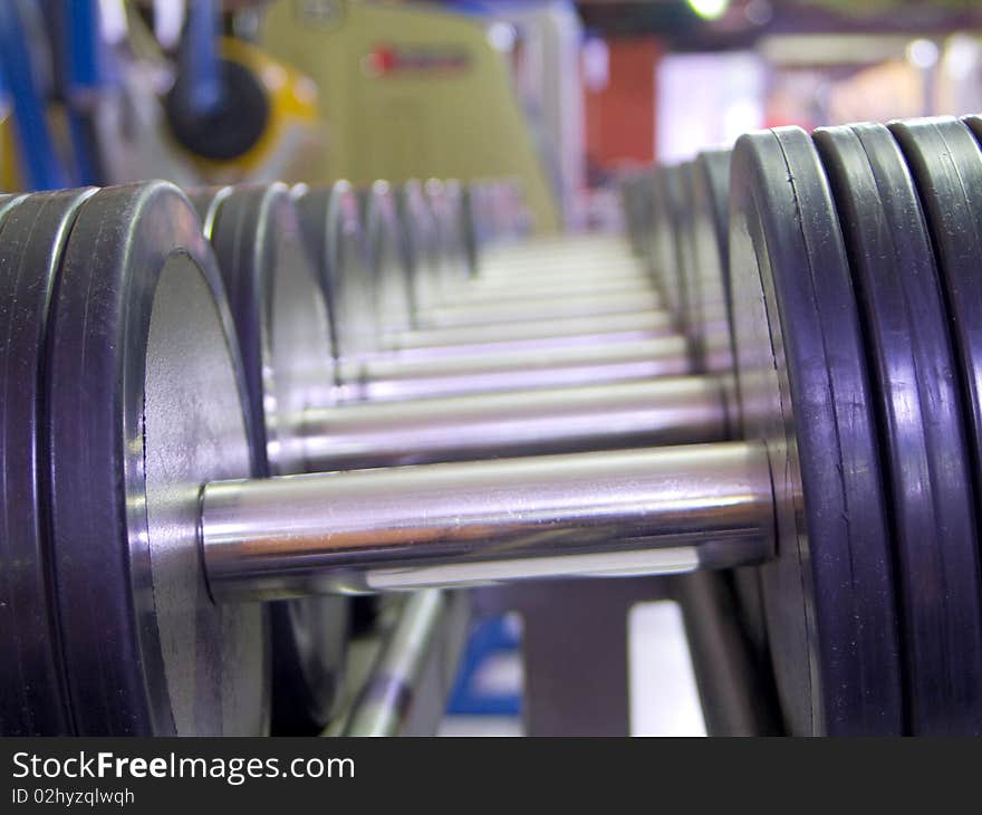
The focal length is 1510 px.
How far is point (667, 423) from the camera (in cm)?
44.6
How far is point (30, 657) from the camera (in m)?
0.31
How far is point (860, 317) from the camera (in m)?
0.32
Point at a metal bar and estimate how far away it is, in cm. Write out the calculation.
Location: (489, 523)
Opposite edges: (203, 540), (770, 500)
Apparent span = sqrt((770 - 203)^2 + (540 - 500)^2) = 568 px
Actual span: about 13.6 cm
Distance = focal length * actual span / apparent span = 1510 * 13.6 / 568 = 36.2 cm
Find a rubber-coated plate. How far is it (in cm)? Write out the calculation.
Location: (810, 444)
Opposite edges: (770, 132), (850, 730)
Apparent span = sqrt((850 - 770)^2 + (730 - 132)^2) = 603 px
Actual span: about 12.8 cm
Distance = focal length * actual span / apparent span = 1510 * 12.8 / 603 = 32.1 cm
